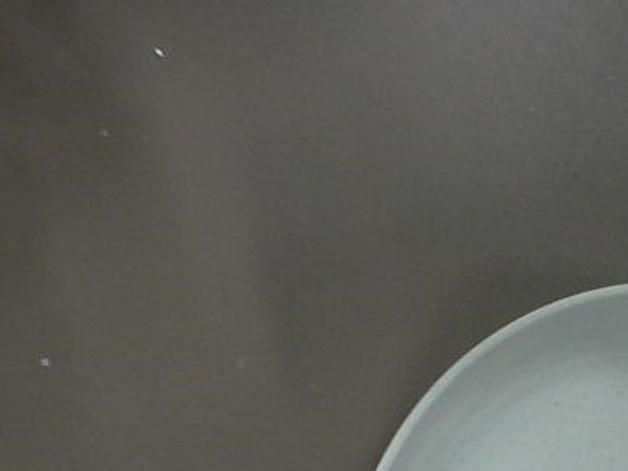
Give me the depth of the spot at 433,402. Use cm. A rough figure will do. Approximately 23 cm.
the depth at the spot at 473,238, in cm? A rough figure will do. Approximately 27 cm.
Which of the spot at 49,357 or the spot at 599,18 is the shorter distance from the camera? The spot at 49,357.
